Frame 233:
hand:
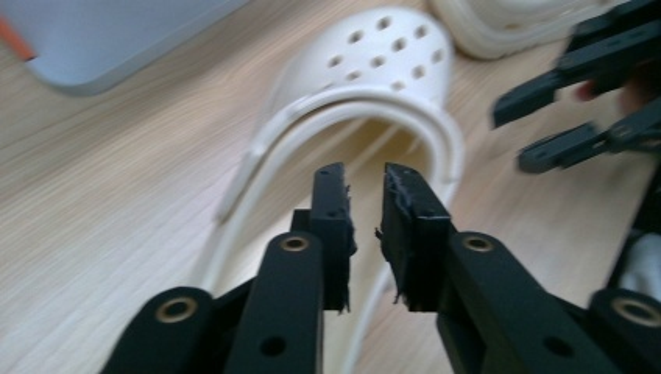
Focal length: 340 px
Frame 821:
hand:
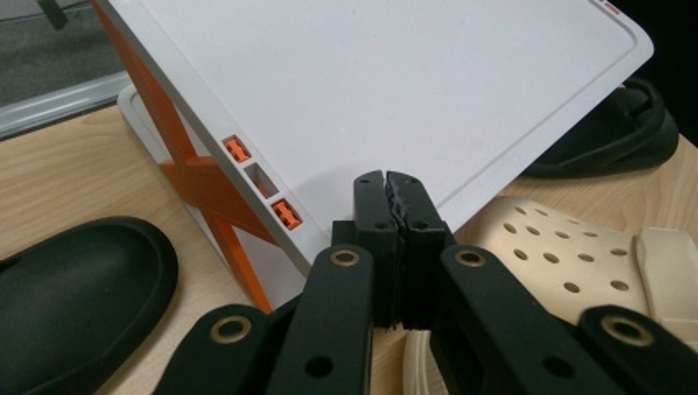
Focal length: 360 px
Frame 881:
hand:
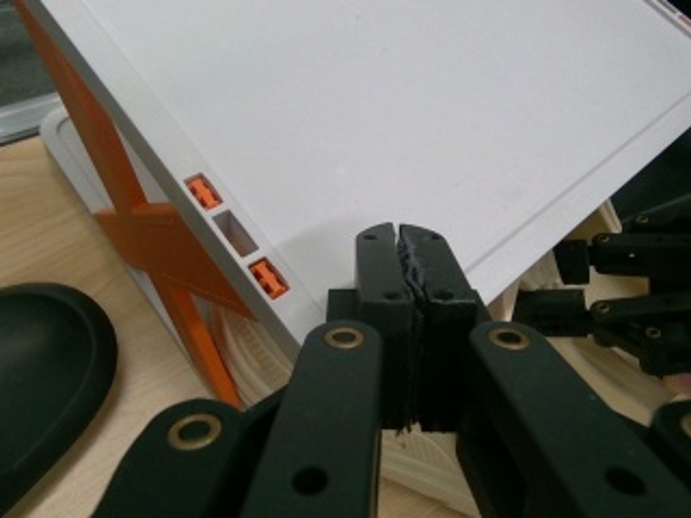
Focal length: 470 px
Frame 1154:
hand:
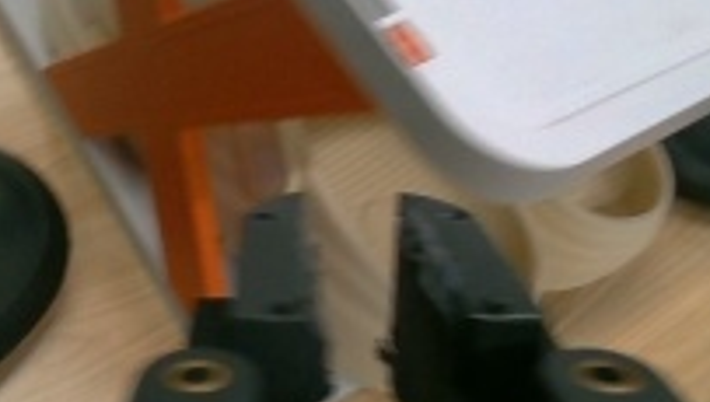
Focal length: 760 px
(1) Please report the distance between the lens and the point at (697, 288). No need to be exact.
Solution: 390mm
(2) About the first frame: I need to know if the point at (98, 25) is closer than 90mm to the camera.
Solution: No
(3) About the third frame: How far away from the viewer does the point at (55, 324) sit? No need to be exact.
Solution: 227mm
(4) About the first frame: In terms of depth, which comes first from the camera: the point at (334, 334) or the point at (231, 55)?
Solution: The point at (334, 334)
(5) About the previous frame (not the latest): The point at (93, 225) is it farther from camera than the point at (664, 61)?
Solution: Yes
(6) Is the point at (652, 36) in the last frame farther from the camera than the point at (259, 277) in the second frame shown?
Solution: No
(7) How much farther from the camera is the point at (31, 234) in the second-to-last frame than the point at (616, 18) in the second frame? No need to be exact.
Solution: 62mm
